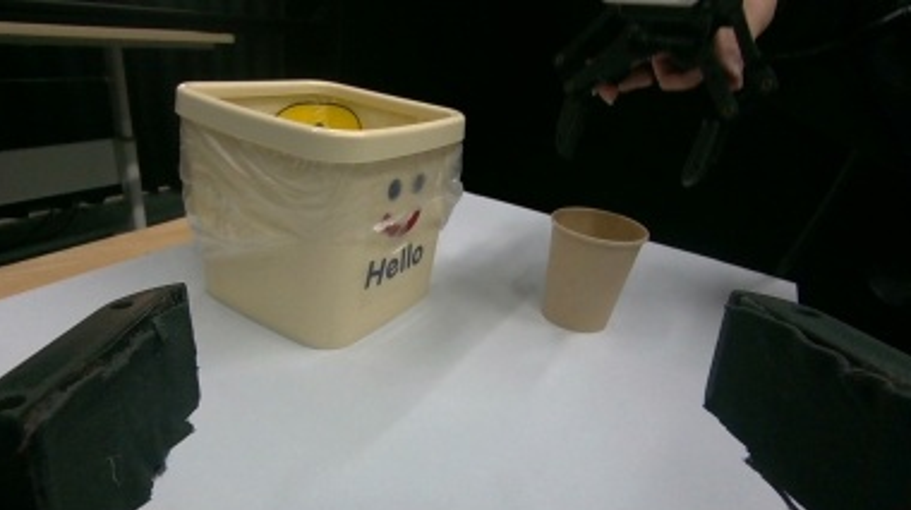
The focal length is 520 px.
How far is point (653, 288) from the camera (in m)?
0.498
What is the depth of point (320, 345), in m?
0.355
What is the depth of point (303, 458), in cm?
26.7
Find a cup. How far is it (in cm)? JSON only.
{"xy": [588, 288], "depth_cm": 38.5}
